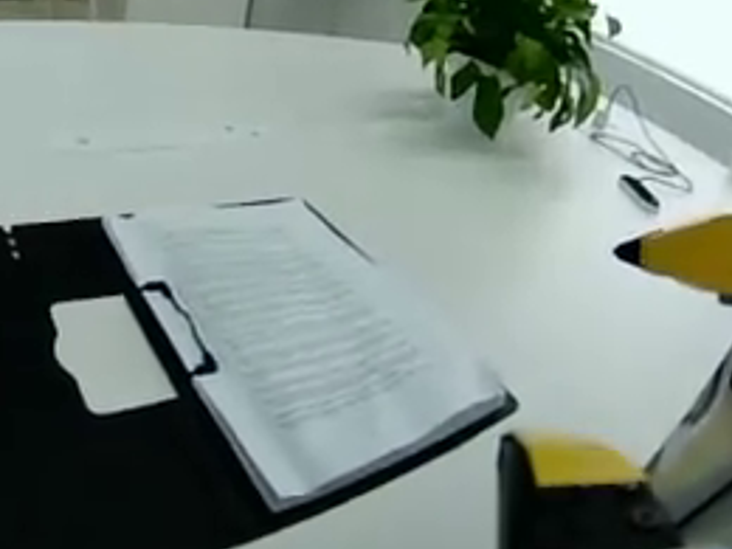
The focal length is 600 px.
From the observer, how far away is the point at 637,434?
46.7 cm

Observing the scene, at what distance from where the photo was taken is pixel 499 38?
0.90 meters

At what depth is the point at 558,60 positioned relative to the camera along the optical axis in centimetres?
89.6

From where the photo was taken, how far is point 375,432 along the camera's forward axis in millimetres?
369

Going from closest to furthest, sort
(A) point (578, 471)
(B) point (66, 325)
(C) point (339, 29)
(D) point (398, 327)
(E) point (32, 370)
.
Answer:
(A) point (578, 471) < (E) point (32, 370) < (B) point (66, 325) < (D) point (398, 327) < (C) point (339, 29)

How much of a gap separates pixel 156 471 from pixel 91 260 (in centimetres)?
20.5

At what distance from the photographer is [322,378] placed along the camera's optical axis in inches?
15.57

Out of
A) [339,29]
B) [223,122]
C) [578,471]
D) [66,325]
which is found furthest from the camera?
[339,29]

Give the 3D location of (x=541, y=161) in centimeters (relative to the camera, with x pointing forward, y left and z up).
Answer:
(101.9, -32.2, 18.4)

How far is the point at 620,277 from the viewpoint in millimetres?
717

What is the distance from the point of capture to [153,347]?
381 mm

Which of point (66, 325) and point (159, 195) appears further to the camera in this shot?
point (159, 195)

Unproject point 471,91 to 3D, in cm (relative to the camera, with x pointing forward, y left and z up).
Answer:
(101.9, -20.1, 31.3)

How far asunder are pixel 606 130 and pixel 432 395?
1.28 m

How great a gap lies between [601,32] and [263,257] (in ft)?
7.94

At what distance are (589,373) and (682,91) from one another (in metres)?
2.14

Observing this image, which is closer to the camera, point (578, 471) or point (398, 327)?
point (578, 471)

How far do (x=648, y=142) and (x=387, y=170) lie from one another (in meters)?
1.12

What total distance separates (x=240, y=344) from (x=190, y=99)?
0.52 metres

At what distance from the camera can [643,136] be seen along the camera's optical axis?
1575mm

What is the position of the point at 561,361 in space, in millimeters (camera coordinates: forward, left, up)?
(522, -183, -82)

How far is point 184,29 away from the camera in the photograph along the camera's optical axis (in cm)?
113.7

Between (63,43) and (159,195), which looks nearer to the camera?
(159,195)
